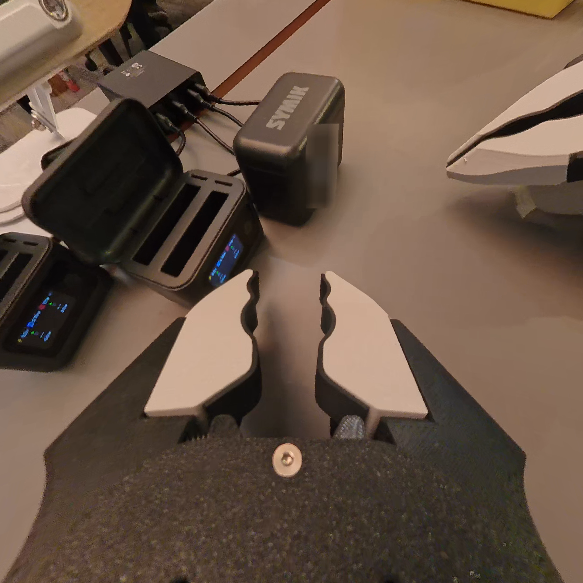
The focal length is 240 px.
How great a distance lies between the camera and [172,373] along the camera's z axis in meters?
0.070

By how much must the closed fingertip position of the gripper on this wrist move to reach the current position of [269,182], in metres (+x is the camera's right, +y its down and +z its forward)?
(-0.013, -0.057, 0.006)

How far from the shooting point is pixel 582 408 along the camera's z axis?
4.64 inches

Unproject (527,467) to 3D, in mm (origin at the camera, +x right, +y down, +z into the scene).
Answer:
(109, 81, 113)

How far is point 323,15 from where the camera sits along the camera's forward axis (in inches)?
11.77

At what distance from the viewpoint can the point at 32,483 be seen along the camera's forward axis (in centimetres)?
14.0

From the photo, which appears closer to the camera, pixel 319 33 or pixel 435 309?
pixel 435 309

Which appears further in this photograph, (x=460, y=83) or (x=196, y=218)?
(x=460, y=83)

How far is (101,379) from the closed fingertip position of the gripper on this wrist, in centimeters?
14.0

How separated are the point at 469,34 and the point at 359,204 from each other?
0.234 metres

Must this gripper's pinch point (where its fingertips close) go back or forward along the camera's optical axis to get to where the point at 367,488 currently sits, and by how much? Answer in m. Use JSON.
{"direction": "back", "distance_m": 0.098}

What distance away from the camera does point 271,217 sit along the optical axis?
0.606ft

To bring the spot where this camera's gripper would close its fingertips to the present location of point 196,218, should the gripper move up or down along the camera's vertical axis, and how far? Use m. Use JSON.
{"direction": "up", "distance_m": 0.032}

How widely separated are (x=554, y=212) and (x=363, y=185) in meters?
0.113

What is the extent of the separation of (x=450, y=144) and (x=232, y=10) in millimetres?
375

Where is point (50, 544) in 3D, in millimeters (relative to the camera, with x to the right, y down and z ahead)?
(-40, 43, 41)

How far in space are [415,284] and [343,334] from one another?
0.093 metres

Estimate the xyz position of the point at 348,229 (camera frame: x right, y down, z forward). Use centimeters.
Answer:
(4.1, -4.5, 17.7)

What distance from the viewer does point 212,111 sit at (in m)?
0.255

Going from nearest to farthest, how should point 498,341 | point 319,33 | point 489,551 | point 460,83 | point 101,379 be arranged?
point 489,551, point 498,341, point 101,379, point 460,83, point 319,33

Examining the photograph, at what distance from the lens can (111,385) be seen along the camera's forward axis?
67 mm

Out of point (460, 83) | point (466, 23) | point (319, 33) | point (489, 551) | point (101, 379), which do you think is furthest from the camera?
point (319, 33)

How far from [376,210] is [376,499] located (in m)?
0.173

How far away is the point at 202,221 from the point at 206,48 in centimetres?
31.8

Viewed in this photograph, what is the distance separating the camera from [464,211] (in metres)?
0.168

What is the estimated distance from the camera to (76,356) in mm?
168

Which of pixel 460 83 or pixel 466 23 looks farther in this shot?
pixel 466 23
